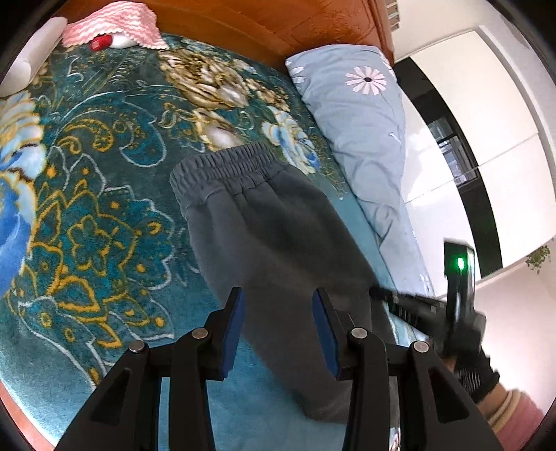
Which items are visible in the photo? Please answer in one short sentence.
The photo shows a dark garment lying on a teal patterned bed cover, a pale blue pillow with a flower design, white furniture with dark panels, and a second black gripper device.

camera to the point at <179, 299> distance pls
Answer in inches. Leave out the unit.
5.5

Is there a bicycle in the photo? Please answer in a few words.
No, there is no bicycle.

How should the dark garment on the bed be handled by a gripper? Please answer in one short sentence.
The gripper should gently pinch a fold of the garment's fabric and lift it slowly, without catching the bed cover beneath it.

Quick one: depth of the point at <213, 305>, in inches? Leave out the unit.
6.3

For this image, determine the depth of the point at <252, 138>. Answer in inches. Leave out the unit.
11.9

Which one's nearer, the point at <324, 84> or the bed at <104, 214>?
bed at <104, 214>

